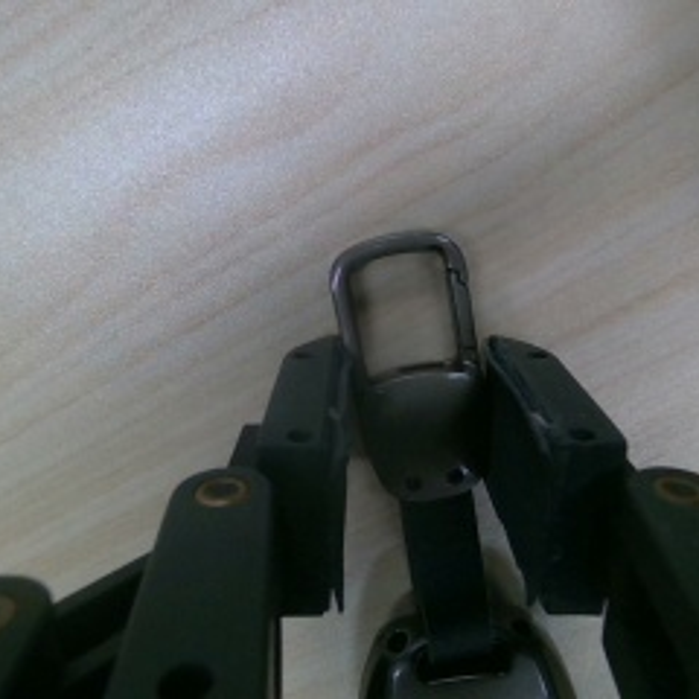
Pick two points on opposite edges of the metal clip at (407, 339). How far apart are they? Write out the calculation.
Actual size ~ 4.1 cm
Opposite edges: (392, 234), (430, 499)
Size in the image = sqrt((430 - 392)**2 + (499 - 234)**2) = 268 px
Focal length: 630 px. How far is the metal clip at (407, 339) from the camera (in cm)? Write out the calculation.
Distance = focal length * actual size / size in the image = 630 * 4.1 / 268 = 9.6 cm
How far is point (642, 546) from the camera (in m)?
0.06
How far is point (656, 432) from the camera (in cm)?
11.1
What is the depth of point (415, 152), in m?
0.10
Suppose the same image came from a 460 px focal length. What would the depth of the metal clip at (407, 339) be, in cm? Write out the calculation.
Distance = focal length * actual size / size in the image = 460 * 4.1 / 268 = 7.0 cm
